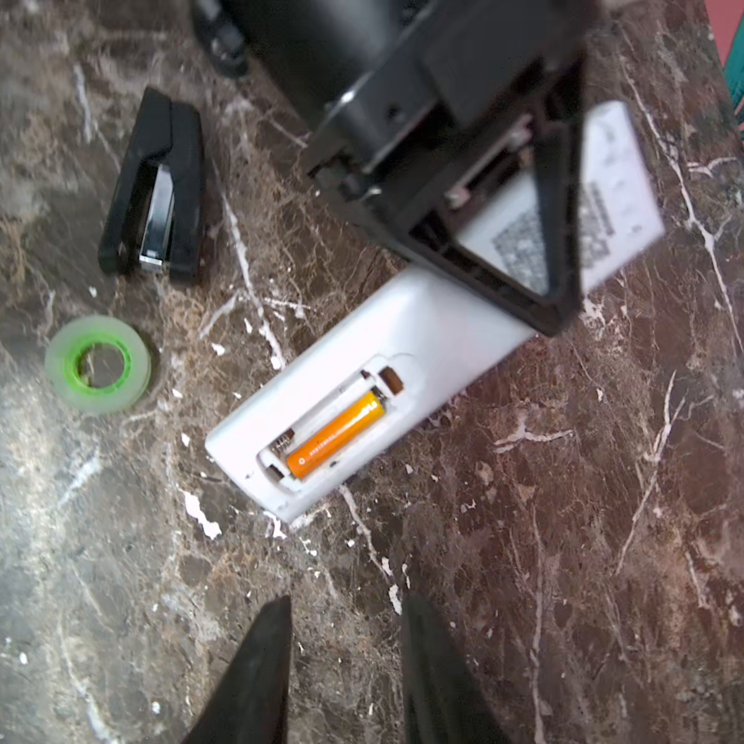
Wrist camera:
To pass between the battery seen at (358,416) and the green tape roll without going around either, which side of the green tape roll should the fingers skim past, left or right? -> right
Which side of the battery seen at (358,416), right or left from the camera's view, is nearer to the green tape roll for a hand to reach in? -> left
If the camera's far clipping plane were pulled steadily inward, which of the green tape roll or the battery seen at (358,416) would get clipped first? -> the green tape roll
Does `assert z(the green tape roll) <= z(the battery seen at (358,416))` pass, with z the distance along the camera's optical axis? -> no
